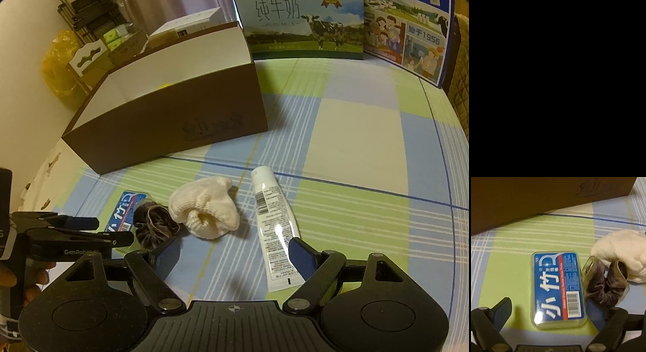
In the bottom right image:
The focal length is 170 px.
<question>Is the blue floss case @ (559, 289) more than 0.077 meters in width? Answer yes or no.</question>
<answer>no</answer>
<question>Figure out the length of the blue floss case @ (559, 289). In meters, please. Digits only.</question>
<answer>0.082</answer>
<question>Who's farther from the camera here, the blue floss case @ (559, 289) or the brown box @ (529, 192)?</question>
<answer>brown box</answer>
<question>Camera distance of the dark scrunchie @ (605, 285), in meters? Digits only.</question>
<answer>0.165</answer>
